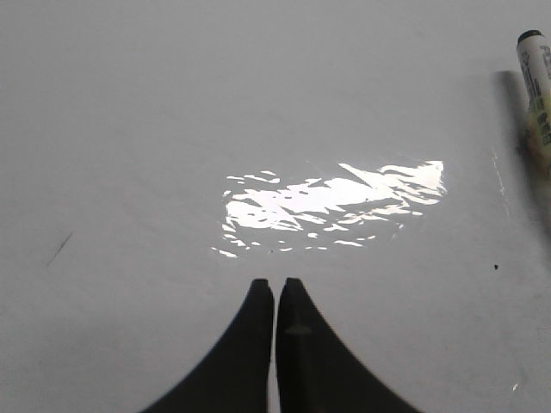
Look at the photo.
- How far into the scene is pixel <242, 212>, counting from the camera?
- 20.8 cm.
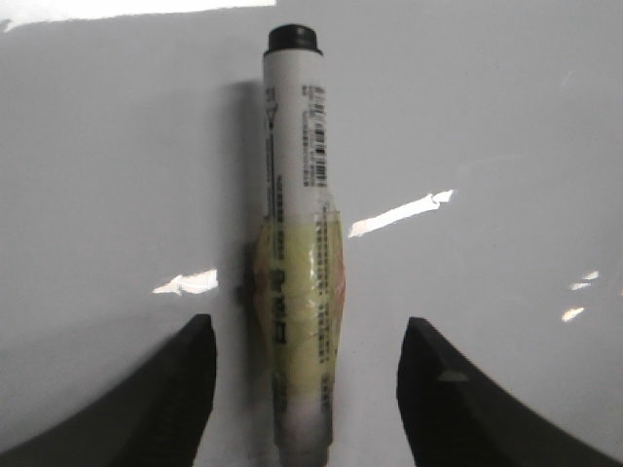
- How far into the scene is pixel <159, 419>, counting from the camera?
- 7.2 cm.
